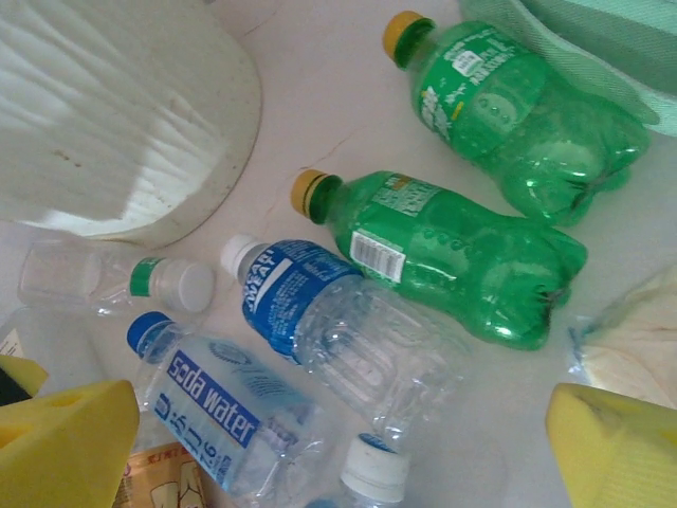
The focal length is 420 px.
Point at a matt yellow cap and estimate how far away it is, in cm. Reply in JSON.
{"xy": [309, 179], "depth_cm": 25.2}
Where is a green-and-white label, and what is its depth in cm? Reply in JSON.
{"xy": [140, 283], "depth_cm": 30.1}
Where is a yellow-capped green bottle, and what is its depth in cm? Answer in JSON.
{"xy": [555, 145], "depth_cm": 18.0}
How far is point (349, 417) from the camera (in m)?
0.245
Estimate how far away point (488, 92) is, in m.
0.196
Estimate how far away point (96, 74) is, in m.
0.223
